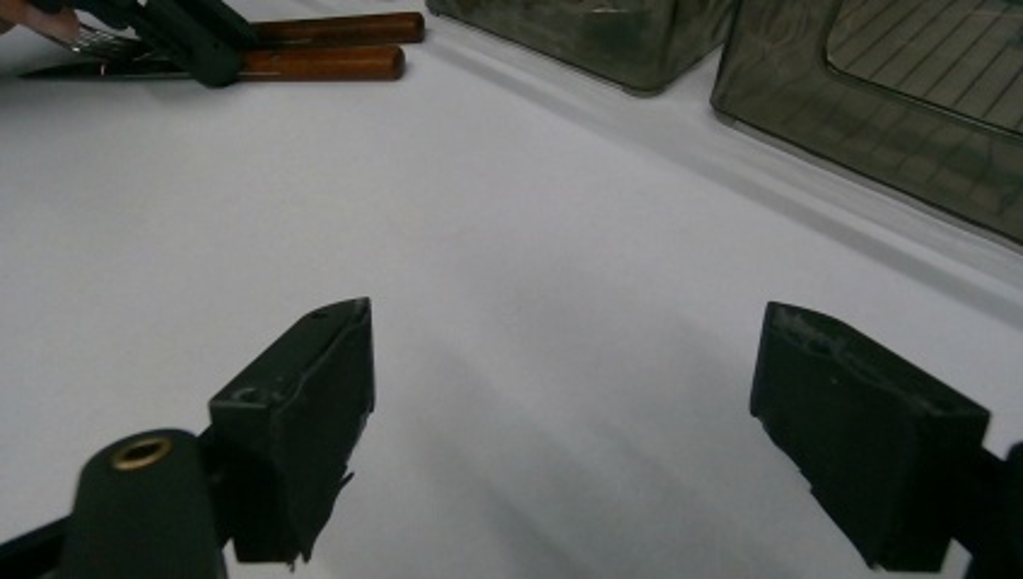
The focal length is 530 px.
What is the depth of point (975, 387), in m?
0.130
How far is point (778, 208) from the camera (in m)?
0.174
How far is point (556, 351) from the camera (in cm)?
14.6
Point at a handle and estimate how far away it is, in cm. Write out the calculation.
Location: (382, 30)
Edges: (259, 36), (423, 26)
Size in the image = √((423 - 259)² + (36 - 26)²) = 164 px
True size ≈ 8.6 cm
Distance = focal length × true size / size in the image = 530 × 8.6 / 164 = 27.8 cm
